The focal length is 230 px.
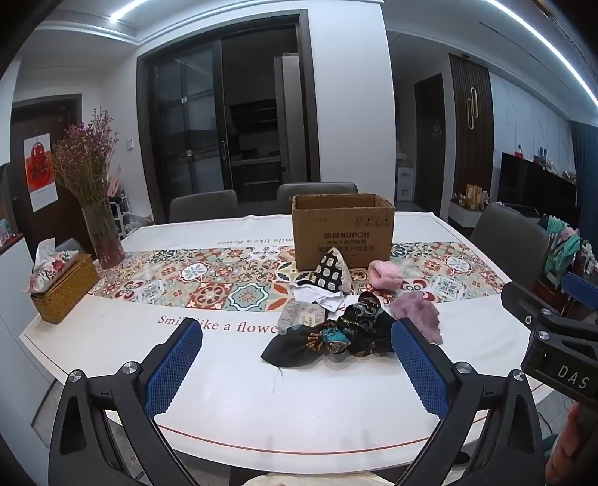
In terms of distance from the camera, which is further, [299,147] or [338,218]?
[299,147]

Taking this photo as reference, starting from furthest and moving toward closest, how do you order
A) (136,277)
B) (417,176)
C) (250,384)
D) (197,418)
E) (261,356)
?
(417,176), (136,277), (261,356), (250,384), (197,418)

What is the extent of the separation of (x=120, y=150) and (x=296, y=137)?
5.593ft

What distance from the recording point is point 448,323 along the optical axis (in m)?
0.35

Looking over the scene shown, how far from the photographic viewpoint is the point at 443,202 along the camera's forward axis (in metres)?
2.59

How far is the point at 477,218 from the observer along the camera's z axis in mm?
1998

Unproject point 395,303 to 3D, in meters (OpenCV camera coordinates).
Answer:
(0.187, 0.093, 0.401)

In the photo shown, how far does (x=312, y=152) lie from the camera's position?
1584mm

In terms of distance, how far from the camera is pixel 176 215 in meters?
1.02

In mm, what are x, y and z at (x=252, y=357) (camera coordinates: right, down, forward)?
(-70, 166, 338)

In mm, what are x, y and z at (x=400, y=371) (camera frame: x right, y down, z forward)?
(156, 176, 288)

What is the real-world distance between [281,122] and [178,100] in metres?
0.95

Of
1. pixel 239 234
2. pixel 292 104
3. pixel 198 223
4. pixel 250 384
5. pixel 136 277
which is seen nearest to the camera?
pixel 250 384

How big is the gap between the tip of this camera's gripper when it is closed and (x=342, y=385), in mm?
224

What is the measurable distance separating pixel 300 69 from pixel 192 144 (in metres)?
1.09

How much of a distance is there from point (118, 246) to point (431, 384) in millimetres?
945

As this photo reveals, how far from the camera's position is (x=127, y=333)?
14.70 inches

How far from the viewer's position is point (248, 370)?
316mm

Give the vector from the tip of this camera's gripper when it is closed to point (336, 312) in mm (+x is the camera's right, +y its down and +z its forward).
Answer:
(76, 75, 291)

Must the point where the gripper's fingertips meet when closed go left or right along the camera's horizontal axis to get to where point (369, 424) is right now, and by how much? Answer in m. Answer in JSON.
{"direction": "right", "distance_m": 0.093}

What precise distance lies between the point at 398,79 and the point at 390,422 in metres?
4.54

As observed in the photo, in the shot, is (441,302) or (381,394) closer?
(381,394)

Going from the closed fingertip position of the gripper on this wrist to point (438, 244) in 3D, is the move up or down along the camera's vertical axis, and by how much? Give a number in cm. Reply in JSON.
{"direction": "up", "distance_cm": 6.5}

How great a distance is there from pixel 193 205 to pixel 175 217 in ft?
0.37

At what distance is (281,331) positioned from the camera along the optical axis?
0.36m

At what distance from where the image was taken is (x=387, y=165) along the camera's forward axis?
1.57 metres

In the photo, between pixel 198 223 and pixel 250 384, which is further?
pixel 198 223
